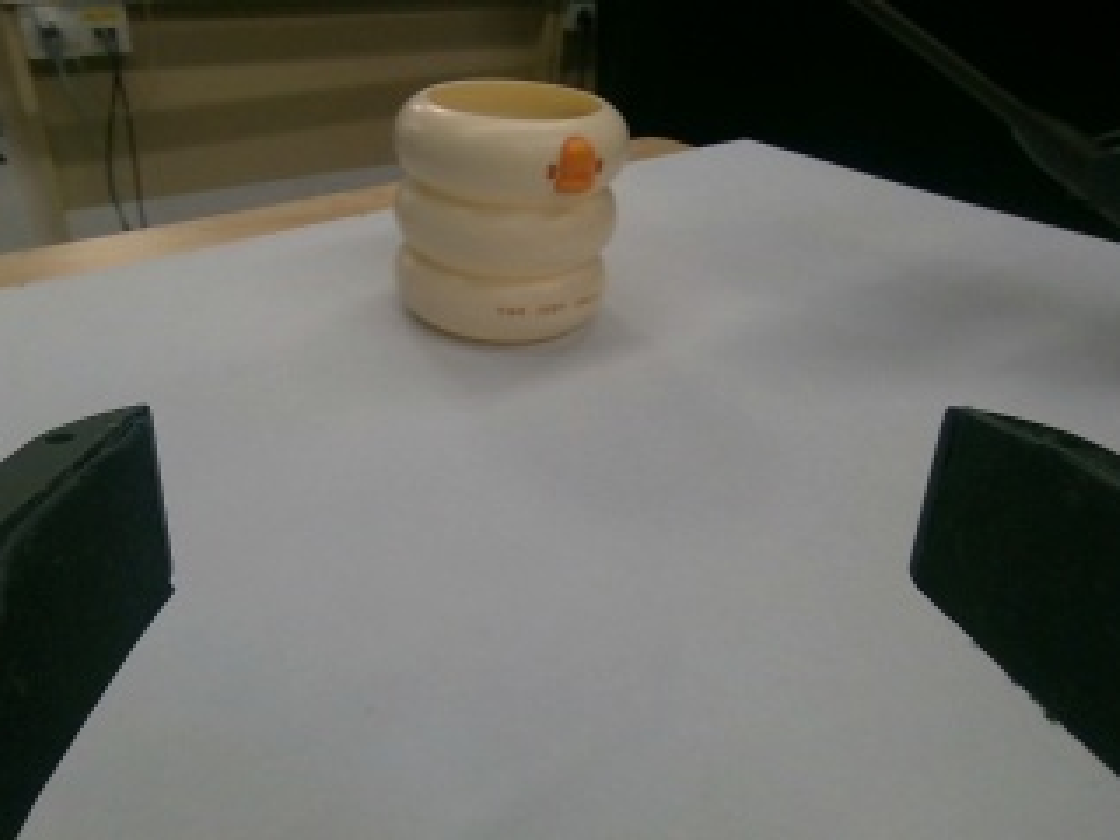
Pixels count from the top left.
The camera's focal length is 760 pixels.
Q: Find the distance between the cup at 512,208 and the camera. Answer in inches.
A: about 12.4 in
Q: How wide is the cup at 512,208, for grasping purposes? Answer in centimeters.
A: about 9.6 cm
